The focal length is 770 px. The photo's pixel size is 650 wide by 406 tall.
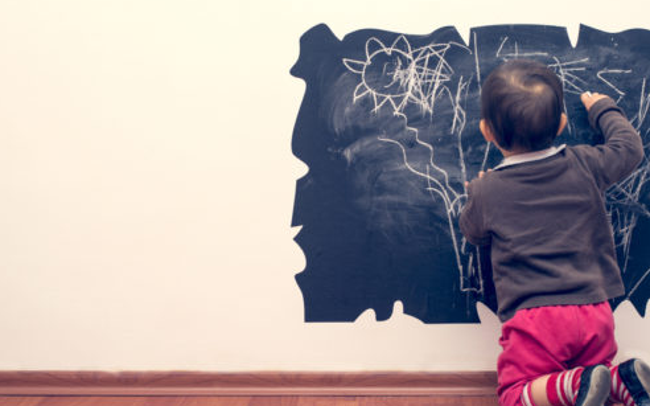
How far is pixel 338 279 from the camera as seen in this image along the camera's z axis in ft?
5.87

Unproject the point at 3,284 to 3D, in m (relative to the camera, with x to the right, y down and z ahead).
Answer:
(-0.76, 0.19, 1.87)

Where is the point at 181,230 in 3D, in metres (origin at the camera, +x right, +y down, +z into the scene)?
(-0.33, 0.06, 1.81)

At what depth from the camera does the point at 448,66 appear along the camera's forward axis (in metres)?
1.72

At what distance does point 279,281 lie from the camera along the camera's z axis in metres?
1.80

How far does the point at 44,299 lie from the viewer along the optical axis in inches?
73.4

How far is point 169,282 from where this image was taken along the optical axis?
1.83 metres

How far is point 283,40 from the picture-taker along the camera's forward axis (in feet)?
5.68

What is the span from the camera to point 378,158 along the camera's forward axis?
1.76 meters

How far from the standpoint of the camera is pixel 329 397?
5.92 feet

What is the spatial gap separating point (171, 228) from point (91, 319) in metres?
0.29

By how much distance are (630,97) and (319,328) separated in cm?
88

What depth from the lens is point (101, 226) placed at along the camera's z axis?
1.83 meters

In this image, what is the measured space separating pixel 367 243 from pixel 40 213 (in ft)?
2.53

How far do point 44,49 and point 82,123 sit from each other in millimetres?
188

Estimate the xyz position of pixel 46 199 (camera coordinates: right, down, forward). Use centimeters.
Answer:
(-65, -1, 184)

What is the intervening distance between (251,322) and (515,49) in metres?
0.87

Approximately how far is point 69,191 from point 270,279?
0.51 m
